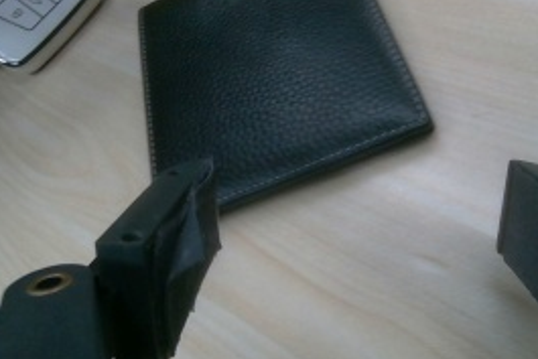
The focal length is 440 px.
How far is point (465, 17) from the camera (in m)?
0.16
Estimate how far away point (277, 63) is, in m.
0.17
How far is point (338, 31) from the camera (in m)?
0.17
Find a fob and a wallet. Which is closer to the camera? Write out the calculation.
Fob: at (23, 23), depth ≈ 23.2 cm
Wallet: at (285, 94), depth ≈ 16.3 cm
Depths: 16.3 < 23.2
Closer: wallet
